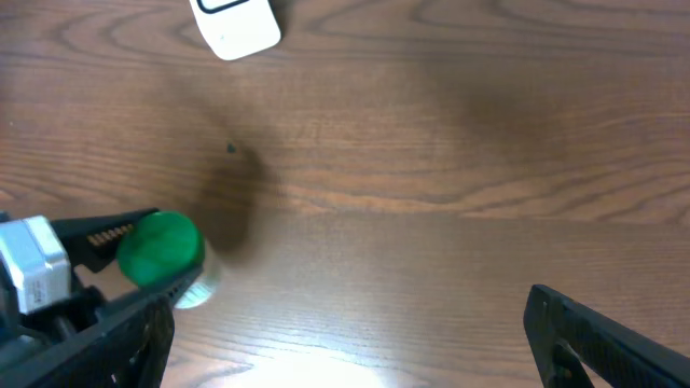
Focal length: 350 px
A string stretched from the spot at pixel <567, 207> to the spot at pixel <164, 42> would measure 55.4 centimetres.
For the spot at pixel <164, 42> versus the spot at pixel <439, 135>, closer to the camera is the spot at pixel <439, 135>.
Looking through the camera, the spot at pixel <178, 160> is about 45.2 centimetres away.
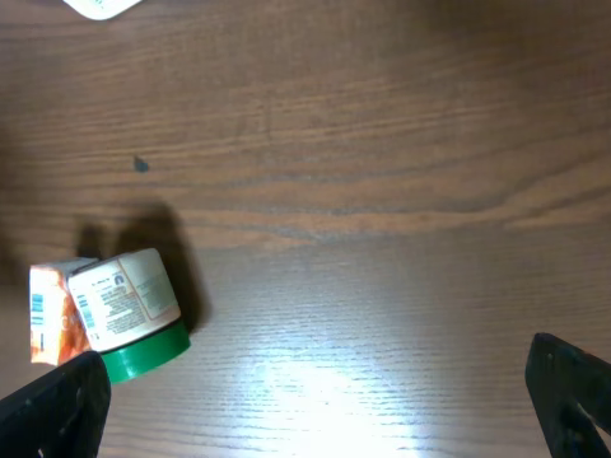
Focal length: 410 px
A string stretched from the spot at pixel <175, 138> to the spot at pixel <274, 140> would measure 8.3 centimetres.
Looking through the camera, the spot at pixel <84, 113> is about 34.7 centimetres away.
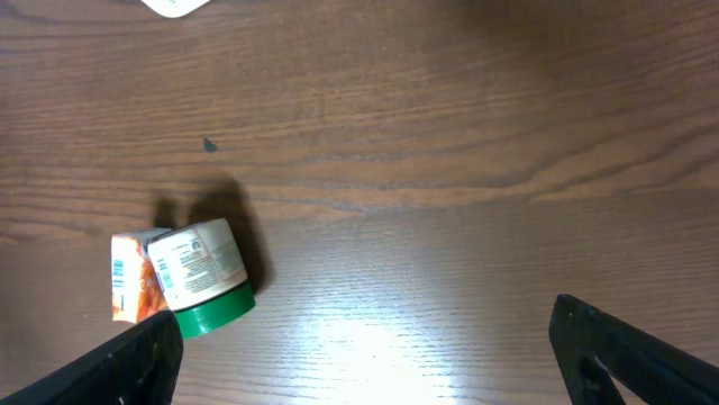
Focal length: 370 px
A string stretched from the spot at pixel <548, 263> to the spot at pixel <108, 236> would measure 41.5 centimetres.
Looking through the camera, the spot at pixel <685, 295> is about 28.4 centimetres away.
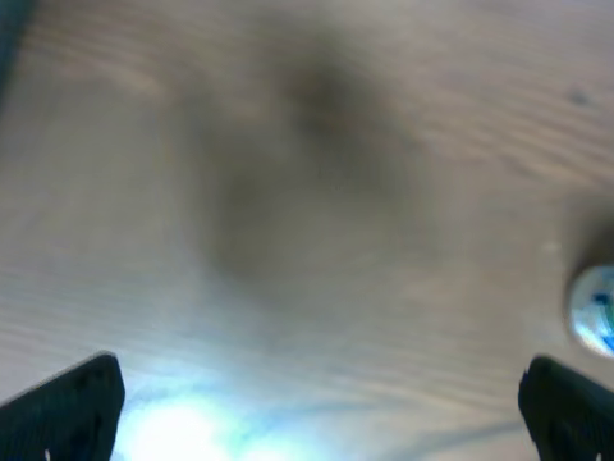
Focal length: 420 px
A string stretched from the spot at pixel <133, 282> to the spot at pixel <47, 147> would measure 10.4 centimetres.
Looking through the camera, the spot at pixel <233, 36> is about 30.0 centimetres away.
